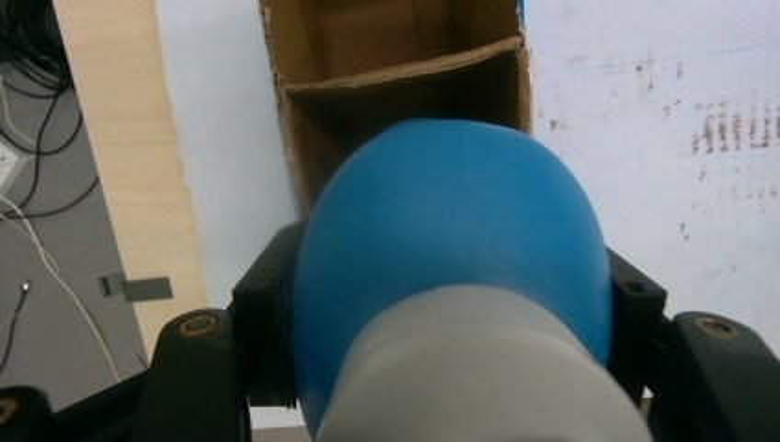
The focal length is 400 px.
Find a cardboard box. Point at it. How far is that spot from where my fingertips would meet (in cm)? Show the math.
Where the fingertips would meet: pixel (423, 248), depth ≈ 11.4 cm
Cardboard box: pixel (368, 80), depth ≈ 15.8 cm
Forward = object depth − fingertip depth = 15.8 − 11.4 = 4.4 cm
Right of the fingertips ≈ -1.8 cm
Down from the fingertips ≈ -6.4 cm
Distance = √(forward² + right² + down²) = √(4.4² + (-1.8)² + (-6.4)²) = 8.0 cm
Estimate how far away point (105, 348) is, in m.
1.174
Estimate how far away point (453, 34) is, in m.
0.290
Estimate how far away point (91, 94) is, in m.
0.340
